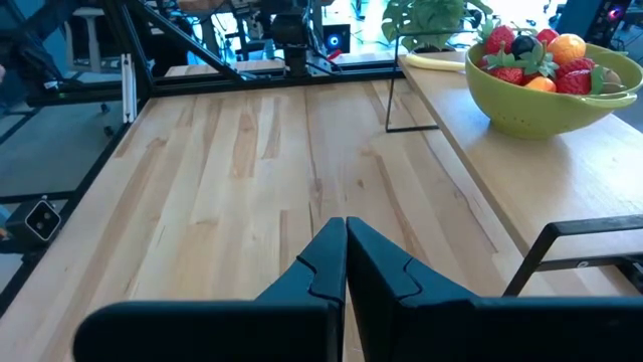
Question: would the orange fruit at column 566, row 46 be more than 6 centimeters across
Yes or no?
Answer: No

